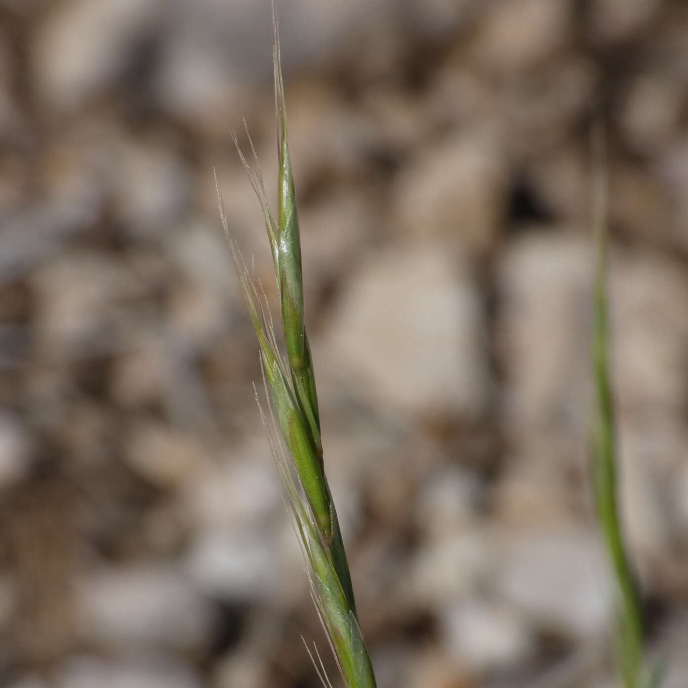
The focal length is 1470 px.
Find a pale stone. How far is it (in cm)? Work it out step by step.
Location: (409, 335)
Endpoints: (386, 250), (431, 416)
Apparent size = √((431 - 386)² + (416 - 250)²) = 172 px
Actual size ≈ 1.4 cm
Depth = focal length · actual size / apparent size = 1470 · 1.4 / 172 = 12.0 cm
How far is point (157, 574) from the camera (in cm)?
10.4
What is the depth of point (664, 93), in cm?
13.8
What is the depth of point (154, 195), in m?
0.127
